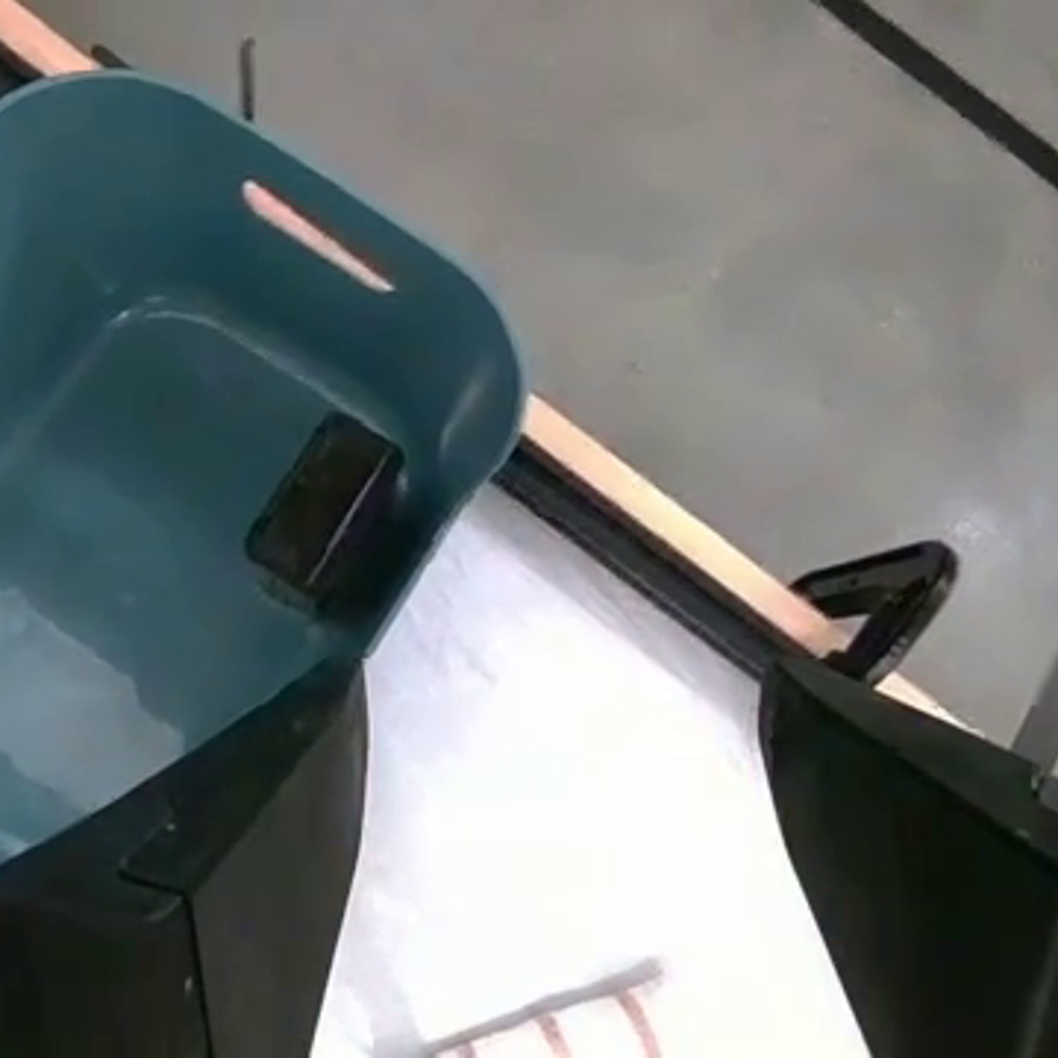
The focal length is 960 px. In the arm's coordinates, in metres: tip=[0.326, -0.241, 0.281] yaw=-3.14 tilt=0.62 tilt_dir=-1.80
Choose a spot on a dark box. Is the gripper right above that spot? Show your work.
Dark box: at (324, 509)
Where the gripper would land: (397, 745)
Offset right in the image ≈ -0.032 m
Offset up in the image ≈ 0.075 m
Image right, in the arm's axes = (cos(yaw), sin(yaw)) = (cos(-3.14), sin(-3.14)) = (-1.000, -0.002)
Image up, in the arm's axes = (-sin(yaw), cos(yaw)) = (0.002, -1.000)
Move = offset right * image right + offset up * image up = -0.032 * (-1.000, -0.002) + 0.075 * (0.002, -1.000) = (0.032, -0.075) m
Goal = tip + move = (0.326, -0.241) + (0.032, -0.075) = (0.358, -0.316) m
Distance to move = sqrt(0.032^2 + (-0.075)^2) = 0.082 m
Lined up (within 0.02 m)? 0.082 >= 0.02, so no
